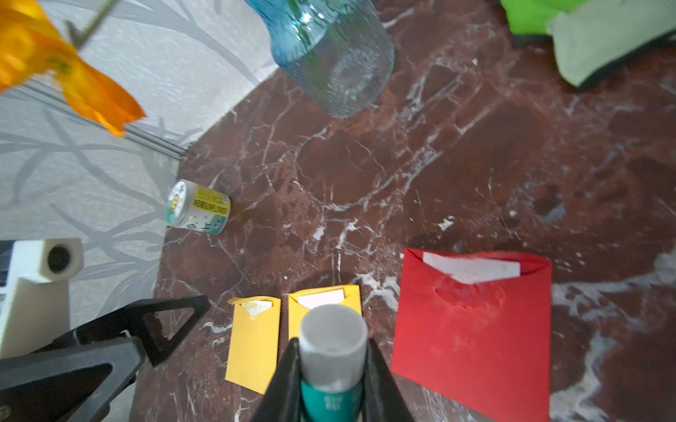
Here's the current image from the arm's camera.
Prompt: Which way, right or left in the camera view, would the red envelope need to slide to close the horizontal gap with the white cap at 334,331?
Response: left

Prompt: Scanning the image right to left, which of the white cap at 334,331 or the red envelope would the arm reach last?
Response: the white cap

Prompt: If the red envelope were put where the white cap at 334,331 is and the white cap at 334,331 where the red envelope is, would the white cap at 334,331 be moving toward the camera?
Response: no

